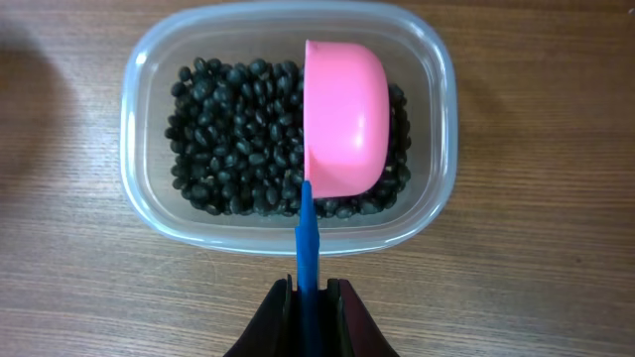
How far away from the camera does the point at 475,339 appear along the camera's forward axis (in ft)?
0.69

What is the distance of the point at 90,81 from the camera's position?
23.6 cm

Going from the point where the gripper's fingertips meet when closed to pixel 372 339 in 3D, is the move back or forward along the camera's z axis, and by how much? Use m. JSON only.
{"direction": "back", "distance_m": 0.034}

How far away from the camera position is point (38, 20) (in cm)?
24.1

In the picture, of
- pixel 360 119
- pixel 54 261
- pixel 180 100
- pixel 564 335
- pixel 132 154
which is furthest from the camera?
pixel 54 261

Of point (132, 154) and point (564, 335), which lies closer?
point (132, 154)

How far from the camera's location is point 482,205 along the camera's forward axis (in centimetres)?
21.4

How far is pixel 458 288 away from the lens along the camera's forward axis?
0.696 feet

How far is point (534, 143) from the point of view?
8.44 inches

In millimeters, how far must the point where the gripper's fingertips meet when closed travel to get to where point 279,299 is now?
20

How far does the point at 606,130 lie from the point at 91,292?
37.1cm

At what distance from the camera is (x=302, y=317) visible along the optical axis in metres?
0.08

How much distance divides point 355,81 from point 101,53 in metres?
0.21

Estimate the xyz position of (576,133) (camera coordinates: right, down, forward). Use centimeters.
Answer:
(17.6, -3.0, 21.3)

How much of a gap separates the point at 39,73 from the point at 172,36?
0.16 metres

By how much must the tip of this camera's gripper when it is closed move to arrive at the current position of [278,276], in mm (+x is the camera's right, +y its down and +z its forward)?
(-24, 32, 125)

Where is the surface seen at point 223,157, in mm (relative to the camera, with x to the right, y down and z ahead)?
(-53, -12, 187)

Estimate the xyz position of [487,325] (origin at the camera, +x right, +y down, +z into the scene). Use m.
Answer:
(0.114, 0.097, 0.210)

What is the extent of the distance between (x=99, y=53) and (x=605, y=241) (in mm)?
376

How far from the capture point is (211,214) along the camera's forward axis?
18.2 centimetres

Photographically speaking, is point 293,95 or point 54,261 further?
point 54,261

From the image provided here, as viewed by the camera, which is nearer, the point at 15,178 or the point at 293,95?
the point at 293,95

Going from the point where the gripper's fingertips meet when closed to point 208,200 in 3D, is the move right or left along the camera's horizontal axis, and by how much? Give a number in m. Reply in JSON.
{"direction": "left", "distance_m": 0.059}

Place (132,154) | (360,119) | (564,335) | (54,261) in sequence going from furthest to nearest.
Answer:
(54,261)
(564,335)
(132,154)
(360,119)

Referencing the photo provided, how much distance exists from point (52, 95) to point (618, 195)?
403 millimetres

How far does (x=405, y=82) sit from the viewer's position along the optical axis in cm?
21.9

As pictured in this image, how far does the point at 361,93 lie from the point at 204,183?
10.4 centimetres
